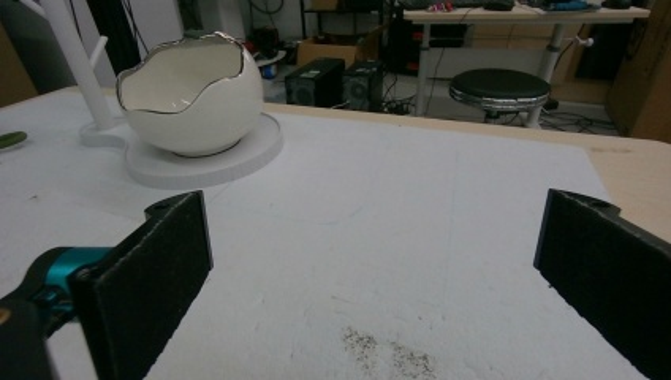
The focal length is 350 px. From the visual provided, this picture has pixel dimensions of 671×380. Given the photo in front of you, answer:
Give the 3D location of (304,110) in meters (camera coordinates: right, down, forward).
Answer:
(-0.045, -0.117, 0.508)

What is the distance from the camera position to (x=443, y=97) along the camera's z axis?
2.206 m

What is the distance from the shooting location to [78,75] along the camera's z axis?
378mm

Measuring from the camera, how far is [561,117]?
206.7 cm

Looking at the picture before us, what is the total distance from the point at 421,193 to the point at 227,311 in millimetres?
185

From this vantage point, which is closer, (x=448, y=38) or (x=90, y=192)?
(x=90, y=192)

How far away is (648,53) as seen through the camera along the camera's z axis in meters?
1.675

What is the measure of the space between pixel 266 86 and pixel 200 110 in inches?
102.47

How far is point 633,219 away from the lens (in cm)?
29.1

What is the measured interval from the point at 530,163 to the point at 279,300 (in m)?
0.279

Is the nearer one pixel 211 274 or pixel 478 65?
pixel 211 274

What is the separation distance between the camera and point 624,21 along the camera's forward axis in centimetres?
115.0

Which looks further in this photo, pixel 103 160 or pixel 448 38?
pixel 448 38

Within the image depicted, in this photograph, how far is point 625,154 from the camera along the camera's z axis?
388mm

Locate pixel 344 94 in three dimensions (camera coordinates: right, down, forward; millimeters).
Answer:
(49, -505, 1824)

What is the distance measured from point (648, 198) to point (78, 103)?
2.431ft

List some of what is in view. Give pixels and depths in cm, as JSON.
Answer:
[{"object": "bowl", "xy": [190, 87], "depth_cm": 37.5}]

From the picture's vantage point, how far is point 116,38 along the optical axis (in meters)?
1.384
